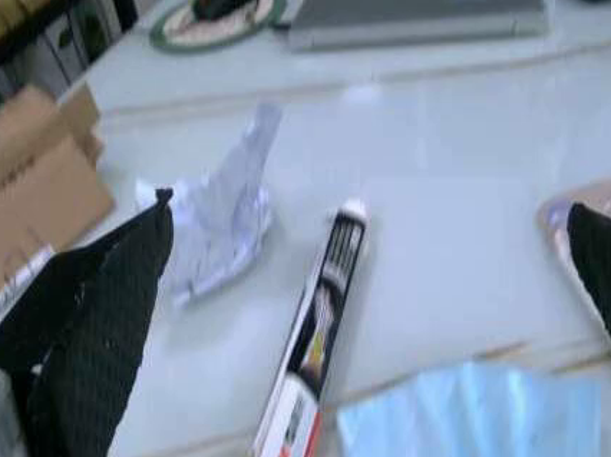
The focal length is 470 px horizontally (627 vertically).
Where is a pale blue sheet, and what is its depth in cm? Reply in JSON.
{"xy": [476, 434], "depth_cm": 24.2}
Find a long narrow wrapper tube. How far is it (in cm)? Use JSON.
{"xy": [313, 358], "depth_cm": 26.1}
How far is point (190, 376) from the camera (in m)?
0.295
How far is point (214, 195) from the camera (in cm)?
32.1
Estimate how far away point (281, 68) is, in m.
0.570
